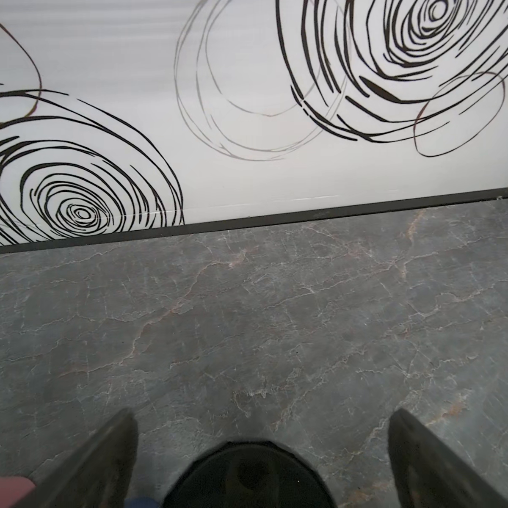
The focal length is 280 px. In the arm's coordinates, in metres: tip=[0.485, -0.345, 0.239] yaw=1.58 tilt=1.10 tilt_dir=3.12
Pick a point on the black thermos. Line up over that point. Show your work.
Black thermos: pixel (247, 479)
Spot straight below the gripper: (252, 457)
Error right in the picture ≈ -0.006 m
Error up in the picture ≈ -0.016 m
Picture right, in the arm's axes = (cos(yaw), sin(yaw)) = (cos(1.58), sin(1.58)) = (-0.009, 1.000)
Picture up, in the arm's axes = (-sin(yaw), cos(yaw)) = (-1.000, -0.009)
Move = error right × picture right + error up × picture up = -0.006 × (-0.009, 1.000) + (-0.016) × (-1.000, -0.009) = (0.016, -0.006) m
Target = tip + move = (0.485, -0.345) + (0.016, -0.006) = (0.501, -0.351) m
Length of the move = √(0.016² + (-0.006)²) = 0.017 m
Lined up to begin with (within 0.02 m)? 0.017 < 0.02, so yes
